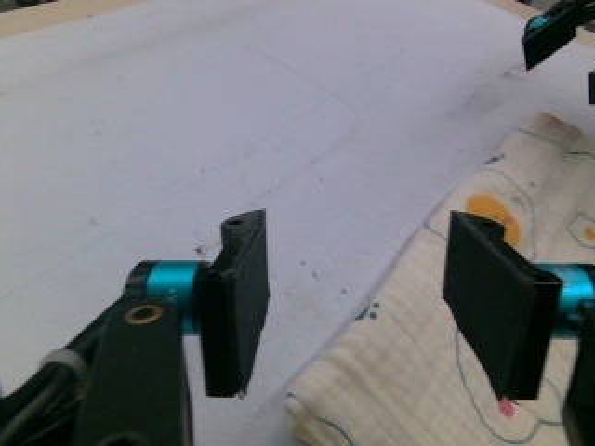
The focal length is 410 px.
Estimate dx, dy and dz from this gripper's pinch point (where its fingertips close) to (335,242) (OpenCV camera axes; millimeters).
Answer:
(6, 3, 108)

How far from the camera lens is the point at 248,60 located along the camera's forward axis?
1.088 feet

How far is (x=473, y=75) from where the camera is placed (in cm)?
36.6

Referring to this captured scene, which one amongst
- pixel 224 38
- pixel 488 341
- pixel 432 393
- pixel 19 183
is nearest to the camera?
pixel 488 341

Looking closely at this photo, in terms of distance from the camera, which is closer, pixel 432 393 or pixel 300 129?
pixel 432 393

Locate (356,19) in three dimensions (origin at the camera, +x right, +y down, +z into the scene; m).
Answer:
(0.060, -0.209, 0.410)

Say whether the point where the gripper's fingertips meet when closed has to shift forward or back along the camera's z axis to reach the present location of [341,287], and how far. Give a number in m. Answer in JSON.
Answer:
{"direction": "forward", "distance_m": 0.090}

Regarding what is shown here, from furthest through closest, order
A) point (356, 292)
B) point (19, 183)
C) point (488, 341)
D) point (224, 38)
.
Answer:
point (224, 38) > point (19, 183) > point (356, 292) > point (488, 341)

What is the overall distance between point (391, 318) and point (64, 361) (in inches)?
5.32

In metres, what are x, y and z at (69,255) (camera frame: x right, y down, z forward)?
(-0.108, 0.015, 0.197)

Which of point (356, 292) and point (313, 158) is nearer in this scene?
point (356, 292)

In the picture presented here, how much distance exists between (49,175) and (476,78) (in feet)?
1.136

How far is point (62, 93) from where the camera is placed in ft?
0.899

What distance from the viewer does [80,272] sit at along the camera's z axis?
192 mm

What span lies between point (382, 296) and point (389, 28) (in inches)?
12.98

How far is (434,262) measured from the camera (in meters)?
0.195

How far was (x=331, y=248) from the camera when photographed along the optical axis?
0.714ft

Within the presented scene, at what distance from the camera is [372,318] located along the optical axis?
171 millimetres

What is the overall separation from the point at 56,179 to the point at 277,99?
15.5 centimetres

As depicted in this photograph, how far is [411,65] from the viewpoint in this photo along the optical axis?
0.362 m

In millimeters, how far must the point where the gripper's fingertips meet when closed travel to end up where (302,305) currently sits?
88

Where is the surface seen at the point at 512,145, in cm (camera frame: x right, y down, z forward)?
(14.7, -5.3, 26.7)

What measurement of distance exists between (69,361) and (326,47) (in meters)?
0.354

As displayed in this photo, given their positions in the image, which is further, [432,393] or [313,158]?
[313,158]

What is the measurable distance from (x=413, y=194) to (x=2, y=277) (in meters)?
0.220

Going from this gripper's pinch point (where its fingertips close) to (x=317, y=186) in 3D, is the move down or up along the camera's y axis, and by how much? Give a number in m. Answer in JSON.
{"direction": "up", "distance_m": 0.030}

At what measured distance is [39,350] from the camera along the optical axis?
167 mm
